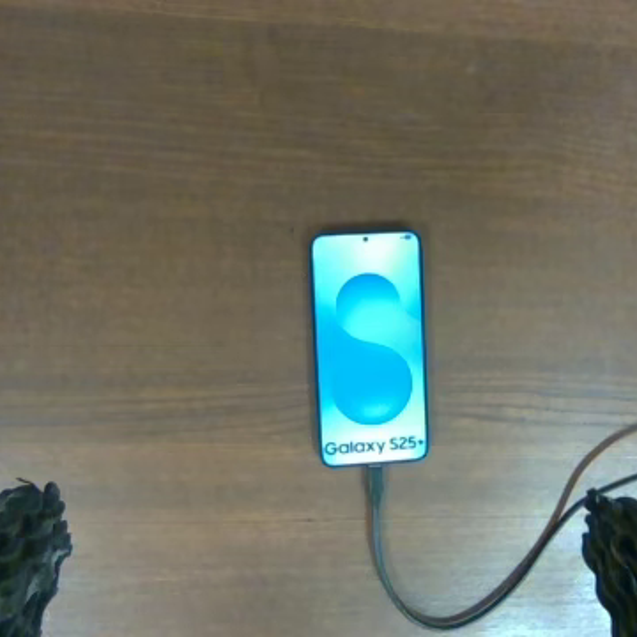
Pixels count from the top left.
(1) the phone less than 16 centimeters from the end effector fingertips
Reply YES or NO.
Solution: NO
